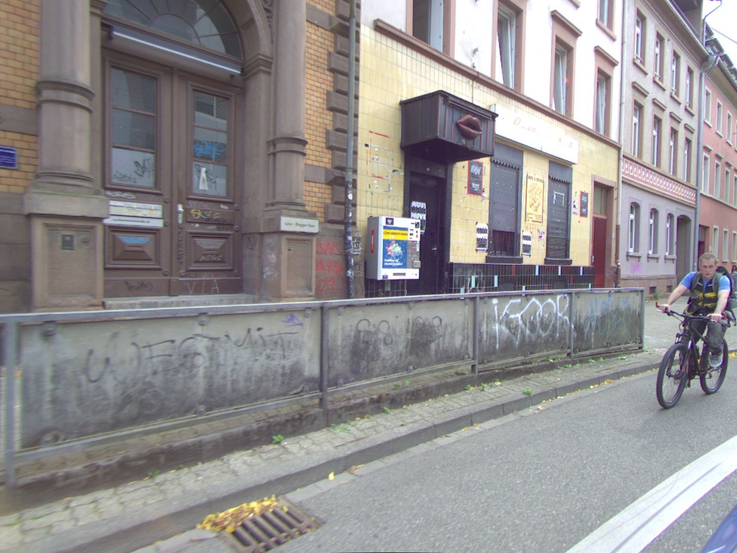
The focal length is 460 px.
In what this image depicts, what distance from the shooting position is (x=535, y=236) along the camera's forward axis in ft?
38.1

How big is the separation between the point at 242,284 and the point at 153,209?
1572mm

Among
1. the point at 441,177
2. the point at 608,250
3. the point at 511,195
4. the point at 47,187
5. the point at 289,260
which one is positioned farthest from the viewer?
the point at 608,250

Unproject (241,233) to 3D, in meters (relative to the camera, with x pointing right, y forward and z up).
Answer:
(-1.91, 6.96, 0.63)

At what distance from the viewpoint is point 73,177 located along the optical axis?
472 cm

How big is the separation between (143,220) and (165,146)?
39.4 inches

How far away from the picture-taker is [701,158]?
70.3 feet

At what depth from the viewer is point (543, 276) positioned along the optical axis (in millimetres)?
11689

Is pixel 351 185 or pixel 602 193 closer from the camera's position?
pixel 351 185

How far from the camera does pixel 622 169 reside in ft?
49.2

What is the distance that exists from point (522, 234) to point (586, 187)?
3857mm

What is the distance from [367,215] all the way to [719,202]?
82.3 ft

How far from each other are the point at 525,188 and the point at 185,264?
323 inches

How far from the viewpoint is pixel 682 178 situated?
1938 centimetres

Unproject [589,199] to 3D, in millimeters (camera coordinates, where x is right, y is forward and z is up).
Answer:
(6657, 13460, 2224)

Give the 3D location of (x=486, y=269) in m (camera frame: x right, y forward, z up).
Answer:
(2.63, 10.04, 0.15)

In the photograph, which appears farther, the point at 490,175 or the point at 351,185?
the point at 490,175

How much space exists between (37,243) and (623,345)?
7870mm

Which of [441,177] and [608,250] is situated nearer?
[441,177]

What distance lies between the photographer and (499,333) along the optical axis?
5.46 metres

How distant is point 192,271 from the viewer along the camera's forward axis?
6538 mm

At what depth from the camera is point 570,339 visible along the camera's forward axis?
6386 mm

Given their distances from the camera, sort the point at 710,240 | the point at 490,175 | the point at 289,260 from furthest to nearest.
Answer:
the point at 710,240
the point at 490,175
the point at 289,260
